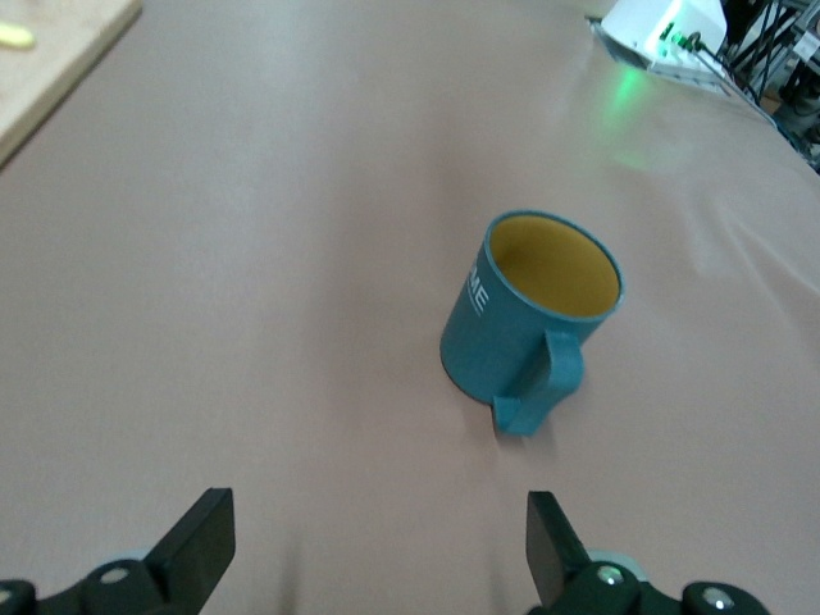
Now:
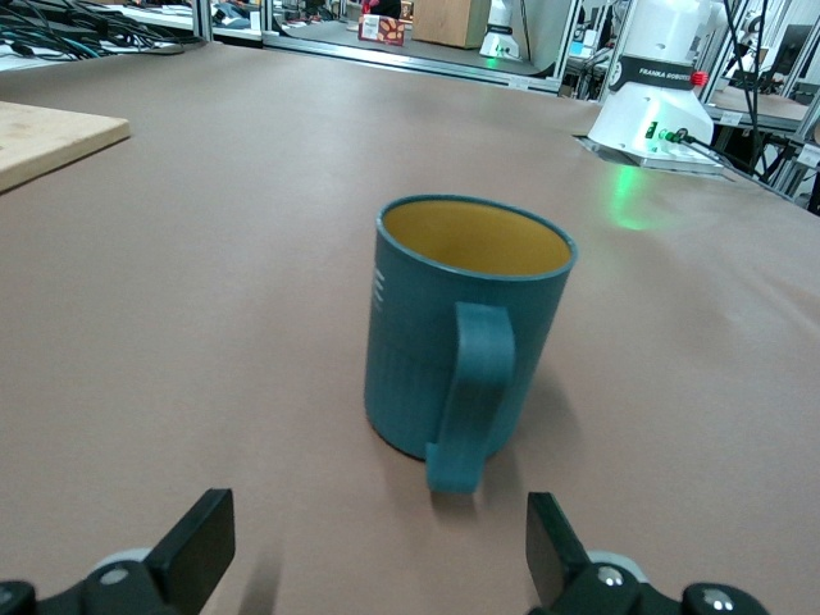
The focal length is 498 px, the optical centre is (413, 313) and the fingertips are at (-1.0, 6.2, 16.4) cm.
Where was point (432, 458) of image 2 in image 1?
[500, 407]
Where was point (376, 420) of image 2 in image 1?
[454, 376]
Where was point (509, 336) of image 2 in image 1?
[578, 358]
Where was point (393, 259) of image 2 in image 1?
[500, 290]
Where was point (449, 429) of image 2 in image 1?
[523, 401]
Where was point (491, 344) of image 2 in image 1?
[568, 363]
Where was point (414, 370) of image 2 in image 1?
[498, 358]
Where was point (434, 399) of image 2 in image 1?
[509, 374]
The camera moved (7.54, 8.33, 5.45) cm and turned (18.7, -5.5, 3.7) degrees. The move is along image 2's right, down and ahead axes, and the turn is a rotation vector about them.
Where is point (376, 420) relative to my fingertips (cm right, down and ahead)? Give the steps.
Match in image 1: (454, 376)
Lens distortion: small
Corrected for the turn = (454, 376) rotated by (-18.7, 5.5, -3.7) degrees = (520, 552)
Disparity in x = 520 - 376 = 144 px
Pixels from centre = 520 - 413 = 107 px
Depth = (focal length * move right - pixels from centre * move ahead) / disparity = (498 * 7.54 - 107 * 5.45) / 144 = (3754.92 - 583.15) / 144 = 3171.77 / 144 = 22.0 cm
Right of the camera = (x - centre x) * depth / focal length = (376 - 413) * 22.0 / 498 = -1.6 cm
Down from the camera = (y - centre y) * depth / focal length = (420 - 313) * 22.0 / 498 = 4.7 cm
Offset = (right, down, depth) - fingertips = (-1.6, 4.7, 22.0) - (-1.0, 6.2, 16.4) = (-0.6, -1.5, 5.6) cm
Between the fingers? no
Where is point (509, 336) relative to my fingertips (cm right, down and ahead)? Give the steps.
Match in image 1: (578, 358)
Lens distortion: small
Corrected for the turn = (578, 358) rotated by (-18.7, 5.5, -3.7) degrees = (659, 524)
Disparity in y = 524 - 336 = 188 px
Pixels from centre = 524 - 313 = 211 px
Depth = (focal length * move down - pixels from centre * move ahead) / disparity = (498 * 8.33 - 211 * 5.45) / 188 = (4148.34 - 1149.95) / 188 = 2998.39 / 188 = 15.9 cm
Right of the camera = (x - centre x) * depth / focal length = (509 - 413) * 15.9 / 498 = 3.1 cm
Down from the camera = (y - centre y) * depth / focal length = (336 - 313) * 15.9 / 498 = 0.7 cm
Offset = (right, down, depth) - fingertips = (3.1, 0.7, 15.9) - (-1.0, 6.2, 16.4) = (4.1, -5.5, -0.5) cm
Between the fingers? no
